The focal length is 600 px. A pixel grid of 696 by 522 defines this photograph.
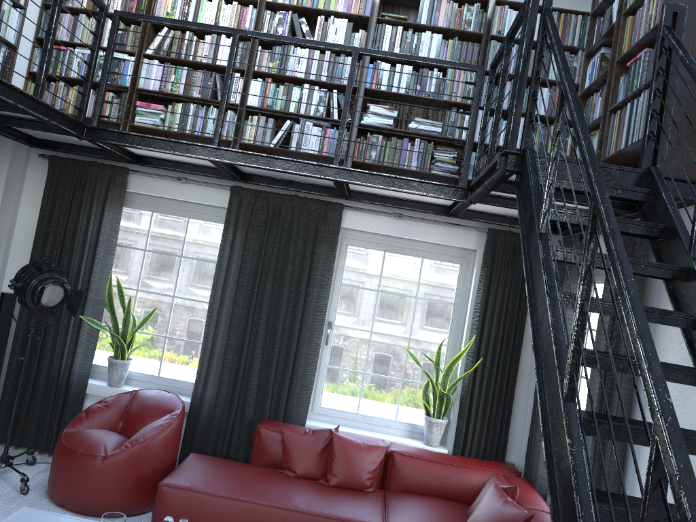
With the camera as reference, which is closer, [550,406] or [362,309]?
[550,406]

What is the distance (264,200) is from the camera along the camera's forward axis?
4878 mm

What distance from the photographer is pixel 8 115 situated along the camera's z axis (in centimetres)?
413

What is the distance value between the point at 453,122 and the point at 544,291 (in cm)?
280

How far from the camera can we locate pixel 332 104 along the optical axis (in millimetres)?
4733

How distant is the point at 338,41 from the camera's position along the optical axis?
4775 millimetres

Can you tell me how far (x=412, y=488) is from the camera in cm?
432

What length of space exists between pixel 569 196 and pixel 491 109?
149 cm

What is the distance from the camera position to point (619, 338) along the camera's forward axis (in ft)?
10.5

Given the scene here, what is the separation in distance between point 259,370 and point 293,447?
75cm

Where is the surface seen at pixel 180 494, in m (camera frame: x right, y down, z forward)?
(-1.05, 1.61, 3.76)

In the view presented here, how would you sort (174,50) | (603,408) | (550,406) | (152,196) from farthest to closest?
(152,196) > (174,50) > (603,408) > (550,406)

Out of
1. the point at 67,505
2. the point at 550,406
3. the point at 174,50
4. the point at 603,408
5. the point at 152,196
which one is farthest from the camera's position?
the point at 152,196

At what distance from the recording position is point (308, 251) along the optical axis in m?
4.79

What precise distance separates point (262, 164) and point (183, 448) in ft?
7.90

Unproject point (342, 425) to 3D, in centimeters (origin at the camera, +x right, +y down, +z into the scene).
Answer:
(-4, 154, 492)

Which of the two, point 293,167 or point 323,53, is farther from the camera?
point 323,53

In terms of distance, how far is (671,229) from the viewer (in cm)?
244

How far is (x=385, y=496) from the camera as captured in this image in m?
4.24

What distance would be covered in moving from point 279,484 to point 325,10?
3.53m

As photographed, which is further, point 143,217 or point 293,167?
point 143,217

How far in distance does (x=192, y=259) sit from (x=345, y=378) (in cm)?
163

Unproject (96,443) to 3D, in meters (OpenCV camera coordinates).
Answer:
(-1.68, 1.38, 4.02)
